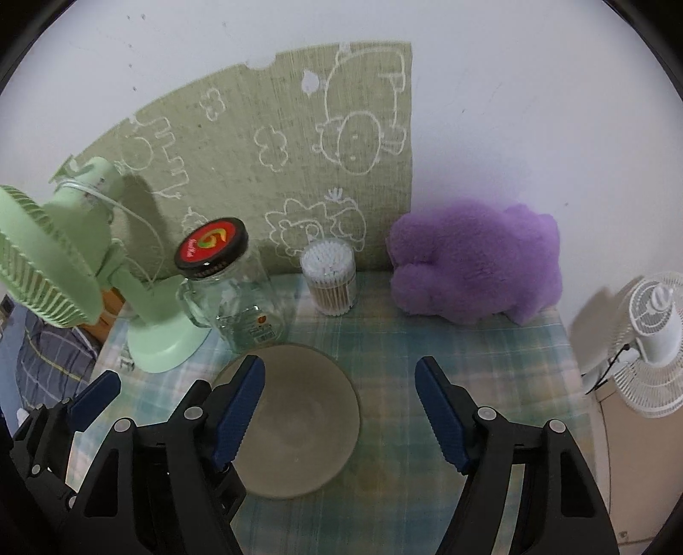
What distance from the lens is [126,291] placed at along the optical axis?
0.845ft

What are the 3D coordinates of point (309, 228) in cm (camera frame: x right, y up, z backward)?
(-3.8, 8.0, -32.2)

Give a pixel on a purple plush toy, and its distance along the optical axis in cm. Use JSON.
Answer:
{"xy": [474, 269], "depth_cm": 23.9}

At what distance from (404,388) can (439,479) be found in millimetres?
100

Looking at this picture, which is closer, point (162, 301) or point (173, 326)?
point (173, 326)

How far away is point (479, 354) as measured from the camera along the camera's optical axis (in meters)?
0.253

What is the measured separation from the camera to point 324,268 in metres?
0.266

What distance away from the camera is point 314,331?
0.301m

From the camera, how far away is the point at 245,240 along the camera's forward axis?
21.0 cm

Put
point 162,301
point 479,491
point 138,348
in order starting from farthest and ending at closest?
point 162,301 > point 138,348 > point 479,491

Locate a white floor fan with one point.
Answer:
(653,337)

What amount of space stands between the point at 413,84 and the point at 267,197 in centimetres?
20.6

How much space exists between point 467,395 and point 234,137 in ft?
0.986

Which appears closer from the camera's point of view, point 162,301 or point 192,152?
point 192,152

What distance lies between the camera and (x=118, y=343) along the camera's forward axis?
317 millimetres

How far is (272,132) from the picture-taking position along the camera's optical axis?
23.0 cm

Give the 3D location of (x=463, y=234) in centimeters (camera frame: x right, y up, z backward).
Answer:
(12.4, 5.8, -23.9)

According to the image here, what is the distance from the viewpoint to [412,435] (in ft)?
0.692

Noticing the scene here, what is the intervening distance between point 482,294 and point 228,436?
0.257 metres
